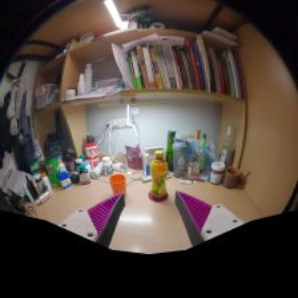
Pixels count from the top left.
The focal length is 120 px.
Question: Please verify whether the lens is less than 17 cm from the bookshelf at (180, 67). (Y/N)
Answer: N

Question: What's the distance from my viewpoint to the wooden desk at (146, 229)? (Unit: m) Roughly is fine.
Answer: 0.33

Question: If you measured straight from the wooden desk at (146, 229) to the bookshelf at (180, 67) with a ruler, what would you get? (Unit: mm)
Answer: 688

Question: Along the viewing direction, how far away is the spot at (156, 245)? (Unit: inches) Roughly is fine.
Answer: 10

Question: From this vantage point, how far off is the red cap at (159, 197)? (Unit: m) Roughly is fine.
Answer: 0.47

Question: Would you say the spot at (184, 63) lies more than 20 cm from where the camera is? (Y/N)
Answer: Y

